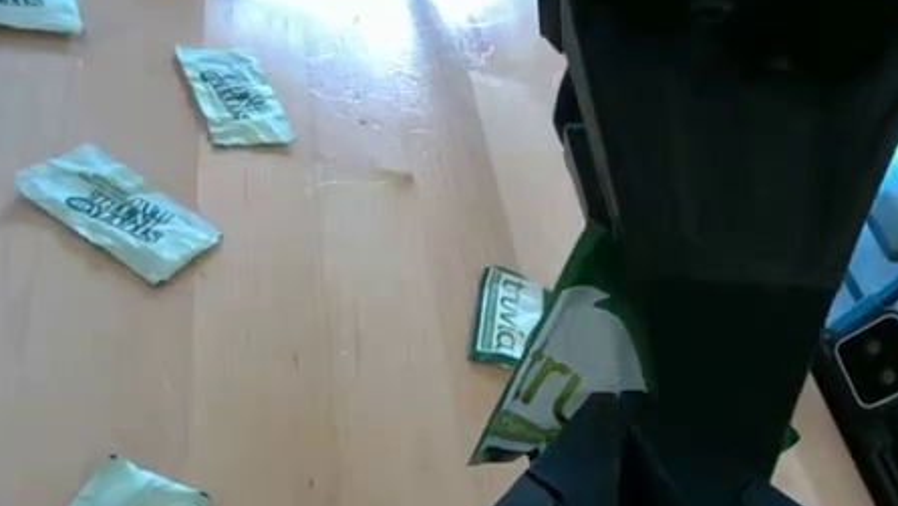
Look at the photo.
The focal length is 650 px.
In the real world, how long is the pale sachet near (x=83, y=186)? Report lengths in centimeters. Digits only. 6.2
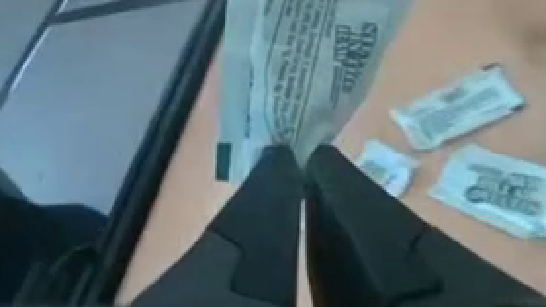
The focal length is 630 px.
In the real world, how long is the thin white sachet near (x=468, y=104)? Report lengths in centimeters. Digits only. 5.9
